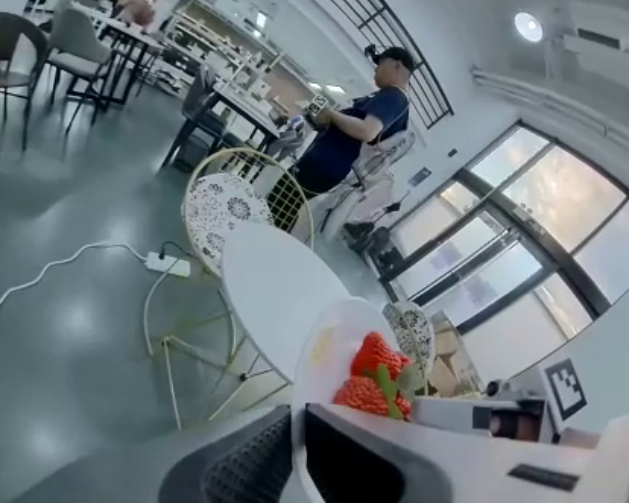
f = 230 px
Does the point at (140, 336) sit beyond the 0.4 meters mark from the camera? Reply YES or NO.
YES.

Does the point at (409, 300) sit beyond the 2 meters mark from the camera? Reply YES or NO.
YES.

Does the point at (284, 149) sit beyond the 3.7 meters mark from the camera? Reply YES or NO.
NO.

Does the strawberries near (377, 376) sit beyond the 0.2 meters mark from the camera? Reply YES or NO.
NO.

Does the point at (465, 139) sit beyond the 6 meters mark from the camera? Reply YES or NO.
NO.

